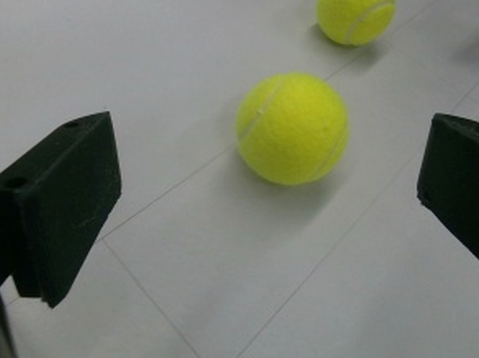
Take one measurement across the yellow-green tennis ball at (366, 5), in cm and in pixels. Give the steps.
Actual size ≈ 6.1 cm
Edge pixels: (317, 5), (394, 5)
Size in pixels = 394 - 317 = 77 px
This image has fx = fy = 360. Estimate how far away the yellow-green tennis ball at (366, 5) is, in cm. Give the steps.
Distance = focal length · actual size / size in pixels = 360 · 6.1 / 77 = 28.5 cm
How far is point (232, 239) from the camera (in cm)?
20.2
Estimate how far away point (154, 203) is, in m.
0.21
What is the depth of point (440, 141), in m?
0.09
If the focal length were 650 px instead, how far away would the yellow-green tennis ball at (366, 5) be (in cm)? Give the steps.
Distance = focal length · actual size / size in pixels = 650 · 6.1 / 77 = 51.5 cm
